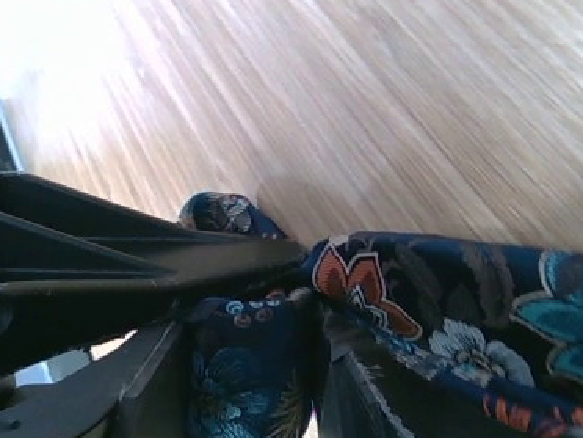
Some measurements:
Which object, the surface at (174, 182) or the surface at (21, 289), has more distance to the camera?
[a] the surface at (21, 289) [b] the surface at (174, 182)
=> [b] the surface at (174, 182)
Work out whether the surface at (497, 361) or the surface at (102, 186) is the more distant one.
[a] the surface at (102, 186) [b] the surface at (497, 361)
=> [a] the surface at (102, 186)
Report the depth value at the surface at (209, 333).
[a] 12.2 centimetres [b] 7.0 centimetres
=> [a] 12.2 centimetres
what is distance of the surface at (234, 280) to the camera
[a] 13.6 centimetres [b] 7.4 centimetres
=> [a] 13.6 centimetres
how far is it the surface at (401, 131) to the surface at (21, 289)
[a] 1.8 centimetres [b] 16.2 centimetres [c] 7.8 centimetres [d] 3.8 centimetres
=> [c] 7.8 centimetres
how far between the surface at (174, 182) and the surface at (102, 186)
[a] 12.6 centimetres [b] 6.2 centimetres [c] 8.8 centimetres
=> [c] 8.8 centimetres
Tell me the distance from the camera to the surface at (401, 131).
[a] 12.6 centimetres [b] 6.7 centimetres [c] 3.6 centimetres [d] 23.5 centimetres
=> [a] 12.6 centimetres
